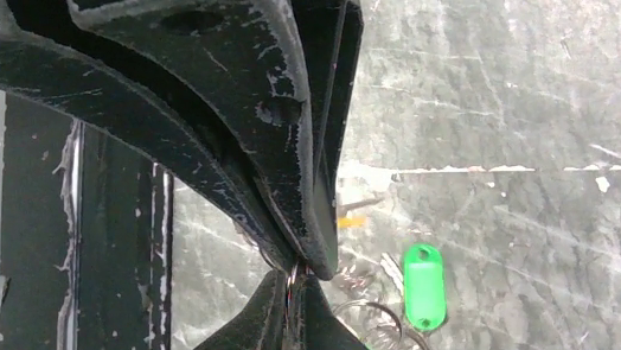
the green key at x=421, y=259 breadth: 22 millimetres
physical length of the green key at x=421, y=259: 50 millimetres
